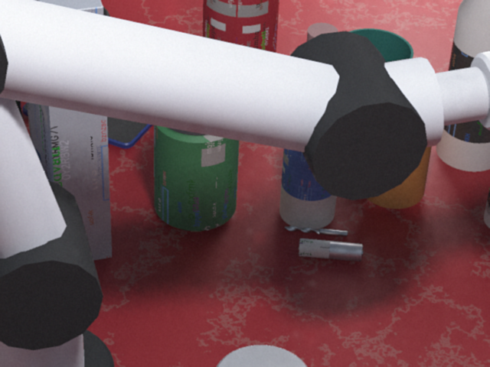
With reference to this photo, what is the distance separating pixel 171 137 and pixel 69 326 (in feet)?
0.960

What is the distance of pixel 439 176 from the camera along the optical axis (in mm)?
1484

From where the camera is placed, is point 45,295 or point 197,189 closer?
point 45,295

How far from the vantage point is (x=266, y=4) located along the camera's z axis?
4.861ft

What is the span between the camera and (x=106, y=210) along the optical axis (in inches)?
51.79

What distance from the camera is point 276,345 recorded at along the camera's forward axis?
49.95 inches

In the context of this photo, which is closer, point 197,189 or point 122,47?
point 122,47

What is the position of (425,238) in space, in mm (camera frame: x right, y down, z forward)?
(192, 59, 1399)

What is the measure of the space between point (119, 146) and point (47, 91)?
0.540 metres

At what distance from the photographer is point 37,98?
967 mm

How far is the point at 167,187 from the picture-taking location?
53.64 inches

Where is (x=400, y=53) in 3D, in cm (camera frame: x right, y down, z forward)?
(18.2, -15.3, 153.6)

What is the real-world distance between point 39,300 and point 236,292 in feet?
1.008

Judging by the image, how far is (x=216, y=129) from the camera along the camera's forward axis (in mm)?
1032

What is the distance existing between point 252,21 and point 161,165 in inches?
9.15

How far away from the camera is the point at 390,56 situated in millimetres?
1549

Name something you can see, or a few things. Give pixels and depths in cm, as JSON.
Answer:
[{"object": "battery", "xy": [330, 249], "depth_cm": 135.6}]
